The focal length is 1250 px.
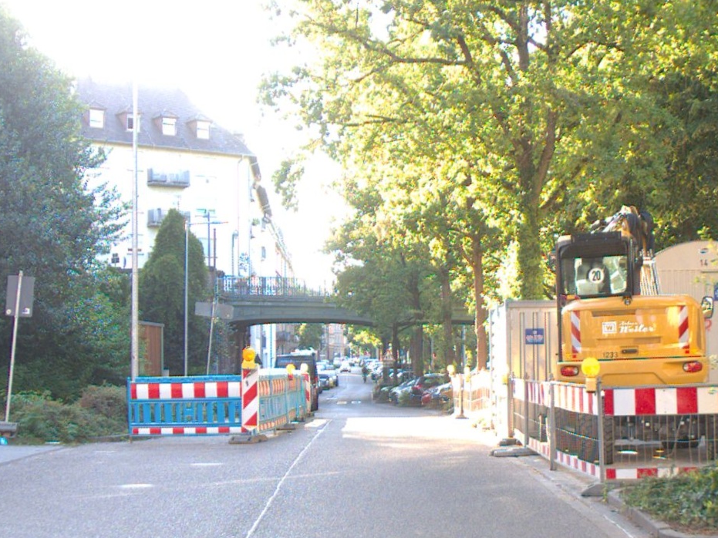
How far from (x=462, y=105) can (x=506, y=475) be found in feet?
31.7

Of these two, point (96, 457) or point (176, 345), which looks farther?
point (176, 345)

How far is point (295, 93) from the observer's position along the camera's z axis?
25138mm

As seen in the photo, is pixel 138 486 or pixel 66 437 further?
pixel 66 437

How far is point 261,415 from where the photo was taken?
2110 cm

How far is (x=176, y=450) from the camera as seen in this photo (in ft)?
63.1

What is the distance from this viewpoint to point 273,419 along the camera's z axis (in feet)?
75.6

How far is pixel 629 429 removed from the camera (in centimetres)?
1528

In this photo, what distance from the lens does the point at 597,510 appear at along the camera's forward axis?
10621mm

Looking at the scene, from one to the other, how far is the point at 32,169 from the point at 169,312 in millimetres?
19957

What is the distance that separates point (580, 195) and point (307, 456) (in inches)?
603

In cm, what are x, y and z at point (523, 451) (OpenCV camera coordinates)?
(226, 239, 1697)

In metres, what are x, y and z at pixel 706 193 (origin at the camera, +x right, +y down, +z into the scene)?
(8.51, -1.76, 30.33)

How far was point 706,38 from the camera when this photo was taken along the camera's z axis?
15.6 m

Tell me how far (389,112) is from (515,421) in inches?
319

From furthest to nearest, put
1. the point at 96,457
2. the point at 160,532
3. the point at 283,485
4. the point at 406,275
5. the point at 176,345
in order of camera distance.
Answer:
the point at 406,275
the point at 176,345
the point at 96,457
the point at 283,485
the point at 160,532

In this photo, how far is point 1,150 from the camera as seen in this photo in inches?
1086

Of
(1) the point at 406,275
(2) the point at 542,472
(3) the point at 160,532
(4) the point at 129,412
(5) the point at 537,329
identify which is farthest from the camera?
(1) the point at 406,275

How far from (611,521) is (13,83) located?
24401 mm

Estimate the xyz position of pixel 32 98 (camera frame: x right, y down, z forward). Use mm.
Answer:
(-8043, -4004, 31260)

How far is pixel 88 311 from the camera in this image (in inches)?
1232

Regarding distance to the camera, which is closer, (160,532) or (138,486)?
(160,532)

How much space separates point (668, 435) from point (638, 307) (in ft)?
5.14
